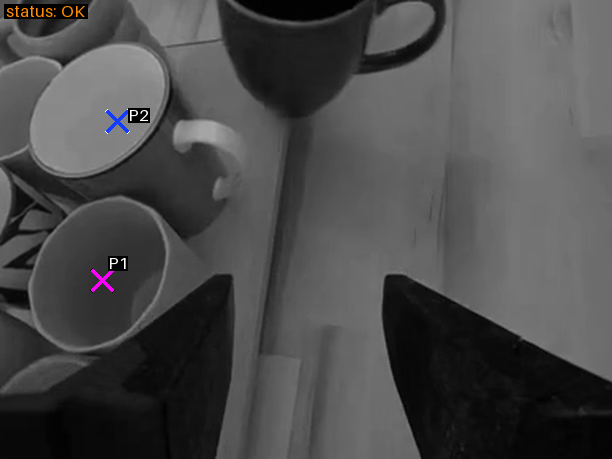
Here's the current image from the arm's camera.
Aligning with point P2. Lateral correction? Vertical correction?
It needs 3.8 in to the left and 0.2 in up.
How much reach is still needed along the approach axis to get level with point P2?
Roughly 7.6 in ahead of the tips.
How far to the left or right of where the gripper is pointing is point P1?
Maybe 4.5 in to the left.
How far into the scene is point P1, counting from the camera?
The depth is 12.5 in.
